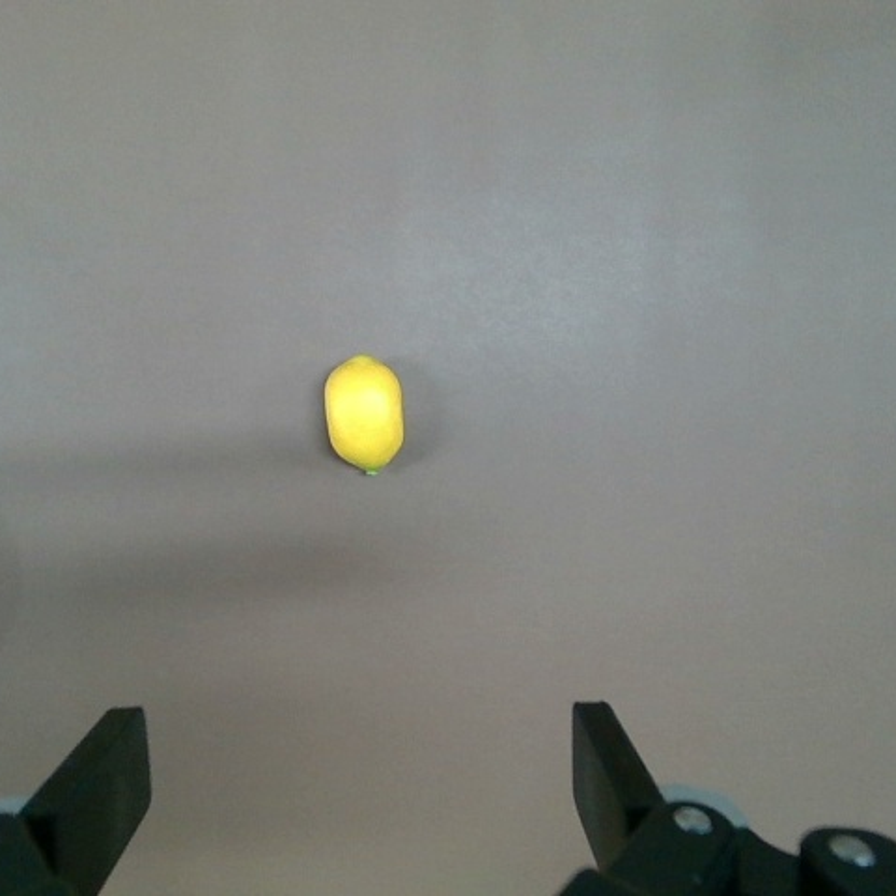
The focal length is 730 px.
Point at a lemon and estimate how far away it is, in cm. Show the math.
Position in the image: (364, 420)
Opposite edges: (364, 355), (364, 471)
Apparent span = 471 − 355 = 116 px
Physical span ≈ 8.7 cm
Depth = focal length × physical span / apparent span = 730 × 8.7 / 116 = 54.7 cm
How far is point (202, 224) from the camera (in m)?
0.563
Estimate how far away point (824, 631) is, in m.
0.609
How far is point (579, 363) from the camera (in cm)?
57.8
